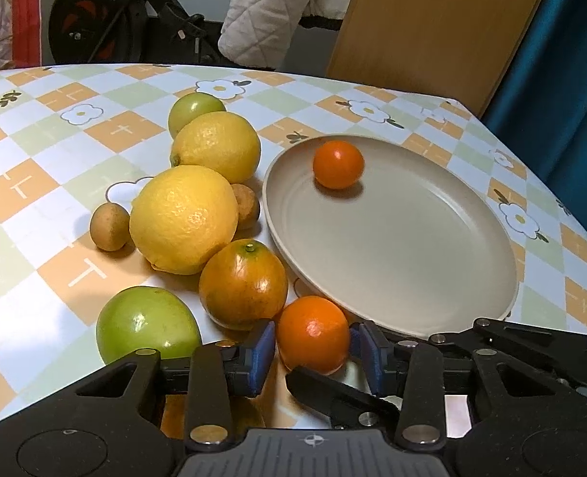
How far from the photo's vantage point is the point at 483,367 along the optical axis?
81mm

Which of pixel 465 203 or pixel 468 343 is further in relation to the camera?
pixel 465 203

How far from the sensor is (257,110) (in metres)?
0.350

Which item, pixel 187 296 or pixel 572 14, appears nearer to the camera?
pixel 187 296

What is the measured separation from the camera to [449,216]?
11.13 inches

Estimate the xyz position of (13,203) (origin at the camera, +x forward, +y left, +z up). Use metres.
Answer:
(0.196, 0.199, 0.025)

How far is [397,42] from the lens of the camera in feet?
1.829

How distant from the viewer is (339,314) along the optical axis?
0.152 meters

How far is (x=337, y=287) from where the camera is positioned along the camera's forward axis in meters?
0.211

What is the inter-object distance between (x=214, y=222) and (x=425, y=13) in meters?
0.571

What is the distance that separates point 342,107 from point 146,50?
3.112 feet

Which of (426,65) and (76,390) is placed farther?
(426,65)

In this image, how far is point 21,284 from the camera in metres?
0.161

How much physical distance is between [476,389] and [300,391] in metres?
0.079

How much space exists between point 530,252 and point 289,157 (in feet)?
0.808

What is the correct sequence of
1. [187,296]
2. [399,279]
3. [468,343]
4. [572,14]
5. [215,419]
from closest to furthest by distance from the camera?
[215,419]
[468,343]
[187,296]
[399,279]
[572,14]

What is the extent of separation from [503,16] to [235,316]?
650 mm

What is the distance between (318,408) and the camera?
5.33 inches

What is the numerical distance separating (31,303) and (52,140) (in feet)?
0.535

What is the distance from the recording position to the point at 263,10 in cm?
65.5

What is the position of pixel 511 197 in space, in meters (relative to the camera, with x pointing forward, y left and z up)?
(0.359, -0.251, 0.049)

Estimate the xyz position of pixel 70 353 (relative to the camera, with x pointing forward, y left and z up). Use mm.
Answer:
(147, 112, -56)

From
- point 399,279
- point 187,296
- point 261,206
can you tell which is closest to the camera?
point 187,296
